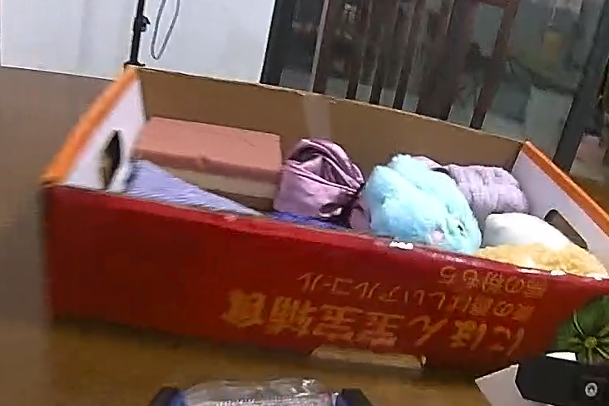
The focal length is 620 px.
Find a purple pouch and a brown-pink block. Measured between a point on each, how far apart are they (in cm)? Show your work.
Purple pouch: pixel (319, 180), depth ≈ 40.7 cm
Brown-pink block: pixel (211, 155), depth ≈ 41.4 cm
Offset across the image ≈ 7.4 cm
Depth offset = 41.4 - 40.7 = 0.7 cm
Straight-line distance = √(offset across the image² + depth offset²) = √(7.4² + 0.7²) = 7.4 cm
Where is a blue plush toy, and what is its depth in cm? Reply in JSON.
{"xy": [419, 205], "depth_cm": 36.3}
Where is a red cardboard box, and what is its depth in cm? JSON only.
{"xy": [315, 300], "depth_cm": 28.1}
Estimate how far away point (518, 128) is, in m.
2.16
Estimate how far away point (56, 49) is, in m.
1.65
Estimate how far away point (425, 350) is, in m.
0.30
